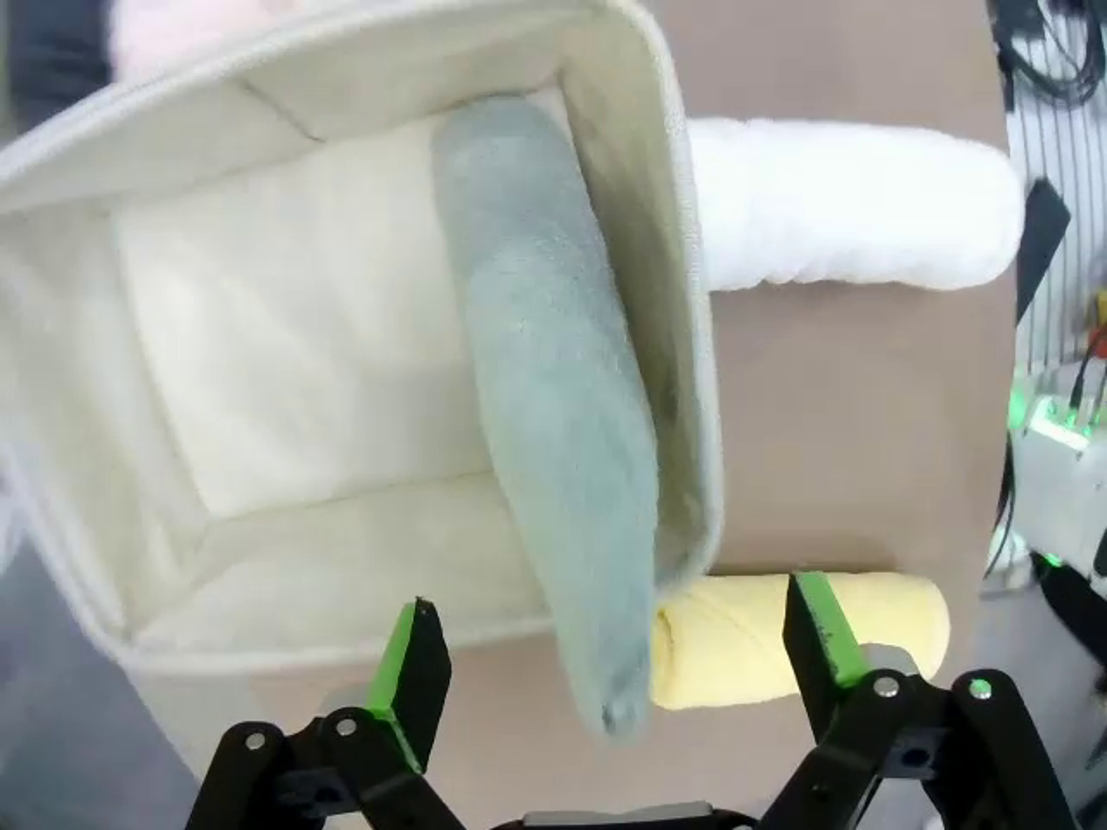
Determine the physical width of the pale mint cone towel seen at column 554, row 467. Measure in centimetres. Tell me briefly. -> Probably around 5.8 cm.
